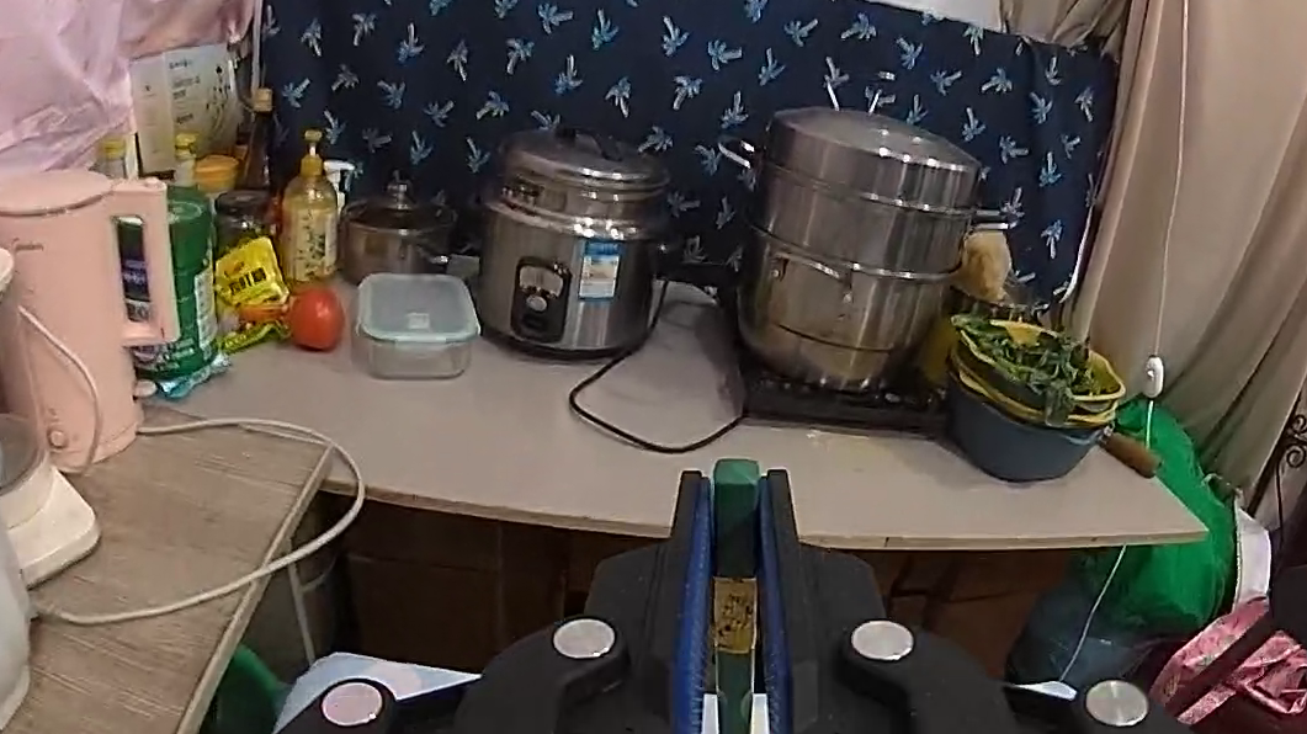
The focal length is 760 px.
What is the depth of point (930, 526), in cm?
77.4
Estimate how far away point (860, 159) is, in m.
0.839
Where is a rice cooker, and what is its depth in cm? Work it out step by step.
Position in the image: (573, 260)
Edge pixels: (484, 234), (658, 262)
Apparent size = √((658 − 484)² + (262 − 234)²) = 176 px
Real size ≈ 22.8 cm
Depth = focal length × real size ÷ apparent size = 760 × 22.8 ÷ 176 = 98.5 cm
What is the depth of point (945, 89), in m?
1.190
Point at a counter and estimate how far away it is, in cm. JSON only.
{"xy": [511, 457], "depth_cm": 74.3}
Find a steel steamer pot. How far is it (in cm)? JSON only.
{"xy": [869, 260], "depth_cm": 87.1}
